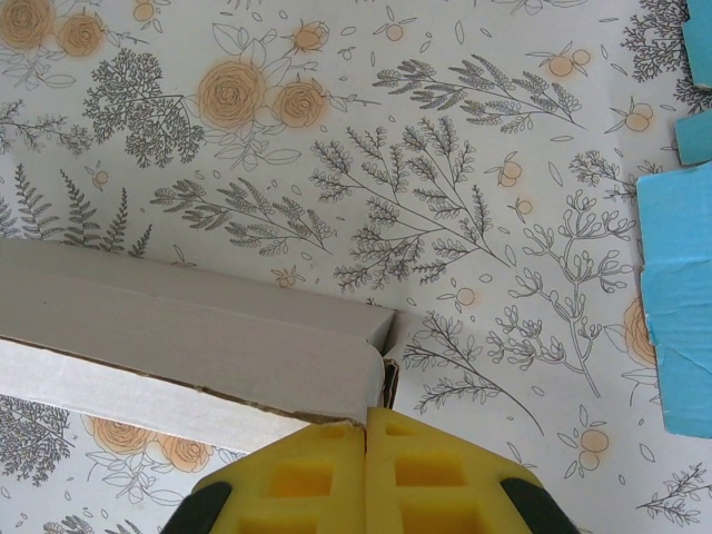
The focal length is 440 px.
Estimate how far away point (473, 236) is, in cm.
22.6
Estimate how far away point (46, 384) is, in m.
0.101
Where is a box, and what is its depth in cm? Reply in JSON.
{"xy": [228, 362], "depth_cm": 9.9}
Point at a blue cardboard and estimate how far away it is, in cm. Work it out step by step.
Pixel: (673, 199)
Opposite edges: (674, 171), (674, 433)
Size in the image = 433 − 171 = 262 px
Physical size ≈ 12.4 cm
Distance from the camera = focal length × physical size / size in the image = 440 × 12.4 / 262 = 20.8 cm
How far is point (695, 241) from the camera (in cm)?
19.7
